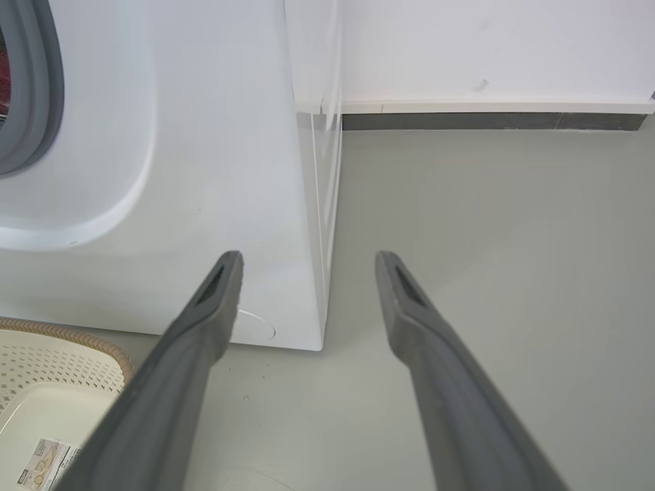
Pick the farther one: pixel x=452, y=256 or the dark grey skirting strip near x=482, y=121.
The dark grey skirting strip near x=482, y=121
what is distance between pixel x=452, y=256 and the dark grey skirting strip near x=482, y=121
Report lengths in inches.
15.8 inches
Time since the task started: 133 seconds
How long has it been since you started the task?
133 seconds
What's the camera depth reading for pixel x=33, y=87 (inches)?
7.8 inches
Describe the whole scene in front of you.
A white appliance with a rounded grey rim stands on a smooth grey floor at the upper left, and a cream basket with a tan edge sits at the lower left. Behind them is a white wall with a dark strip along its base. My two grey gripper fingers reach in from the bottom, and the floor on the right is clear.
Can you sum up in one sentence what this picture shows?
My two grey gripper fingers are pointing over a grey floor, with a white appliance that looks like a front-loading washer or dryer, part of a pale basket and a white wall in view.
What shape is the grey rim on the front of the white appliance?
The part I can see is curved, like part of a ring.
